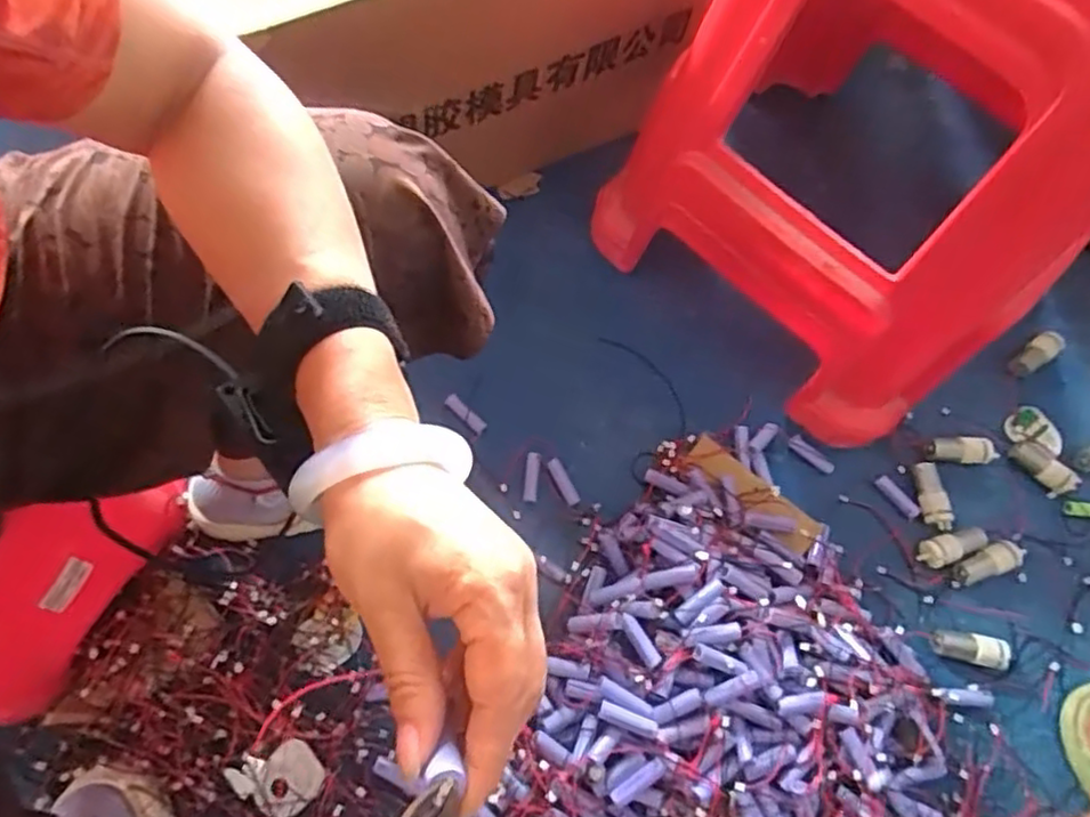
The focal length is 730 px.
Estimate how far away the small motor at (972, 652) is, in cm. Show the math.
Opposite edges: (931, 640), (1013, 659)
Actual size ≈ 7.9 cm
Size in the image = √((1013 − 931)² + (659 − 640)²) = 84 px
Distance = focal length × actual size / size in the image = 730 × 7.9 / 84 = 68.7 cm
